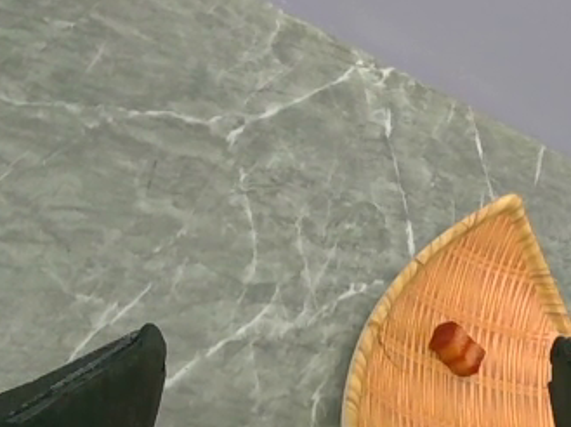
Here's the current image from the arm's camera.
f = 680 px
so is the wicker basket at pixel (420, 424) left of the tool tip or what
Answer in JSON. Answer: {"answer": false}
